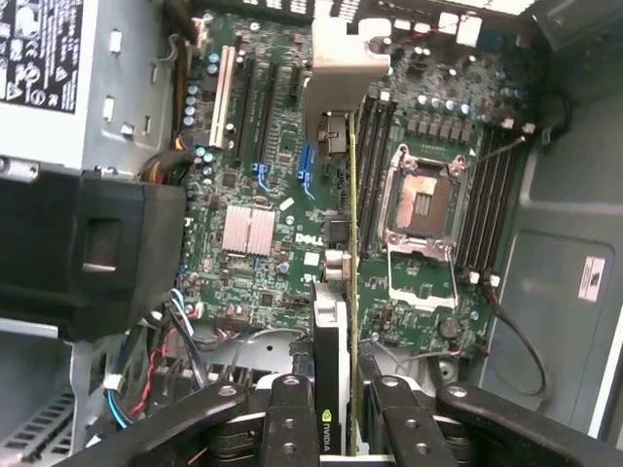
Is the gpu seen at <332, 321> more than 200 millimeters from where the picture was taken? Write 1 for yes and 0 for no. 0
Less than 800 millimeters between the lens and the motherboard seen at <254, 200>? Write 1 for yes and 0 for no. 1
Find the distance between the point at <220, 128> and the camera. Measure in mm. 335 millimeters
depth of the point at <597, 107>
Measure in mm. 291 millimeters
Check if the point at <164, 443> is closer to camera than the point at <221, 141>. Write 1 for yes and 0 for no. 1
